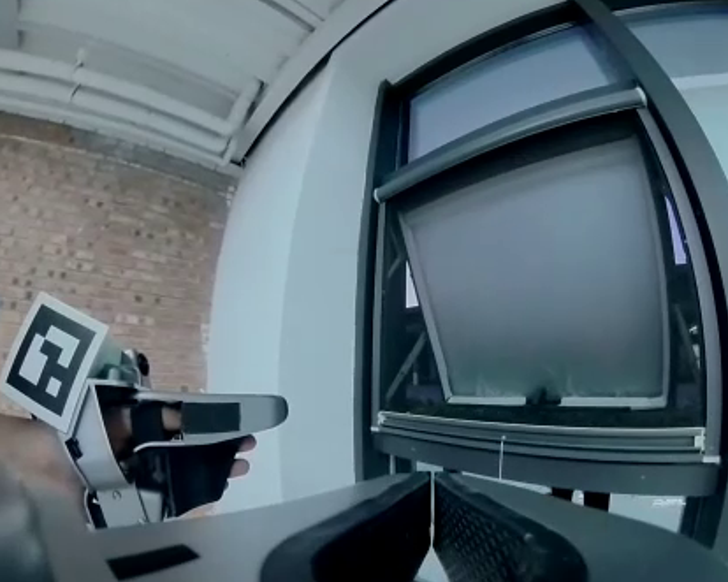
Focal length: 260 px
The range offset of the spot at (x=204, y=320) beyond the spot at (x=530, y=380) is 83.1 centimeters.
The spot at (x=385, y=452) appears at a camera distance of 69.5 centimeters.
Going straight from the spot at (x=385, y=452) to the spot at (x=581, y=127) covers 104.1 centimeters.
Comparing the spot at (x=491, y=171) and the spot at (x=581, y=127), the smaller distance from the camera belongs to the spot at (x=581, y=127).
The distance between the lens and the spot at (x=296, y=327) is 72.4 centimeters.
